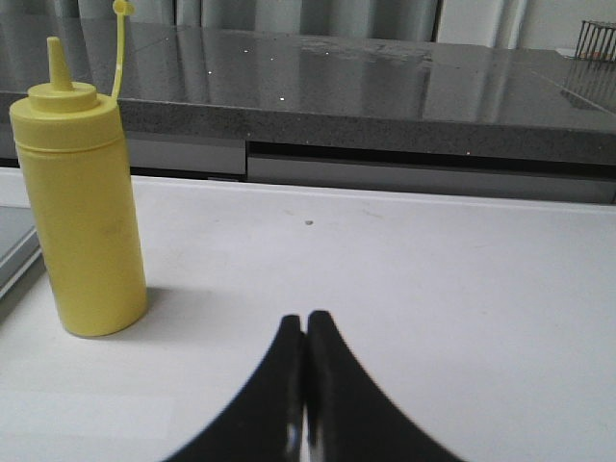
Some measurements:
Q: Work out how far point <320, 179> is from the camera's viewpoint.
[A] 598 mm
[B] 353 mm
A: A
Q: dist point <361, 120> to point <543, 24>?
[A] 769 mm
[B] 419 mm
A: A
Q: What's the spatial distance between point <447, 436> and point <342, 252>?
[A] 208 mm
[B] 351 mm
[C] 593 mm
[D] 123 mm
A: A
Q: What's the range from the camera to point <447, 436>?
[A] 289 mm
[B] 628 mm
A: A
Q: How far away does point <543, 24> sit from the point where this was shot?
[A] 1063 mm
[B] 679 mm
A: A
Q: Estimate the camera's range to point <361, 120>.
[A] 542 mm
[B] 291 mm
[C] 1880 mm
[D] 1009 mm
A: A
